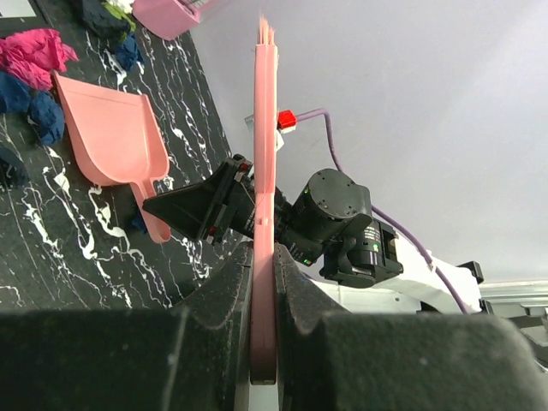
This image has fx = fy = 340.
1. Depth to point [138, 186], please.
39.9 cm, roughly.
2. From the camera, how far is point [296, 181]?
About 77.4 cm.
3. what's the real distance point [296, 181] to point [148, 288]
It comes to 43.8 cm.
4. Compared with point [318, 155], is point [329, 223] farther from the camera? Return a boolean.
False
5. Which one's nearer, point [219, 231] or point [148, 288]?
That's point [219, 231].
